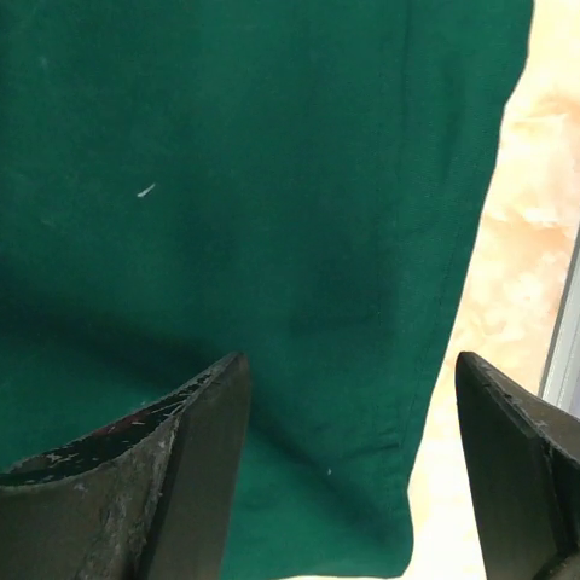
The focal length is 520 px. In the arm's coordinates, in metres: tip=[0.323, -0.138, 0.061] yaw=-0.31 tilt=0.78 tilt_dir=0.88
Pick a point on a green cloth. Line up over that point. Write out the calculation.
Green cloth: at (58, 290)
Going straight down, the gripper lands at: (316, 335)
Offset right in the image ≈ -0.077 m
Offset up in the image ≈ 0.021 m
Image right, in the arm's axes = (cos(yaw), sin(yaw)) = (cos(-0.31), sin(-0.31)) = (0.952, -0.305)
Image up, in the arm's axes = (-sin(yaw), cos(yaw)) = (0.305, 0.952)
Move = offset right * image right + offset up * image up = -0.077 * (0.952, -0.305) + 0.021 * (0.305, 0.952) = (-0.067, 0.043) m
Target = tip + move = (0.323, -0.138) + (-0.067, 0.043) = (0.256, -0.095) m
Distance to move = sqrt((-0.067)^2 + 0.043^2) = 0.080 m
Lined up before moving (within 0.02 m)? 0.080 >= 0.02, so no
